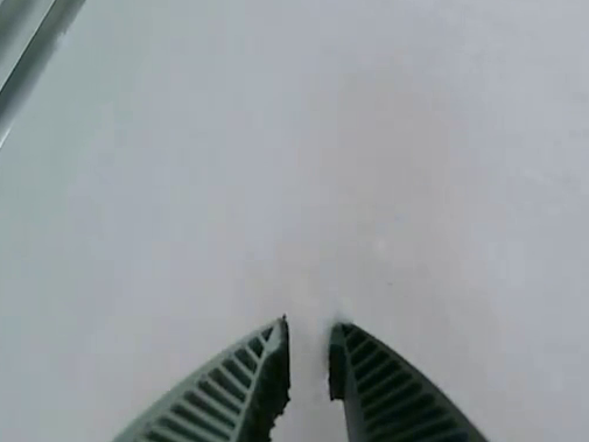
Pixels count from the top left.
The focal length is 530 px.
### 6 cm — is the point at (476, 273) closer than that to the camera?
No.

### I want to know how far the point at (574, 132) is from the point at (476, 273). (in cm) Just the number.
4.6

### Depth reading at the point at (317, 276)? (in cm) Just the number.
16.9

### Need depth of the point at (399, 320) from the camera. (in cm) Just the number.
14.9

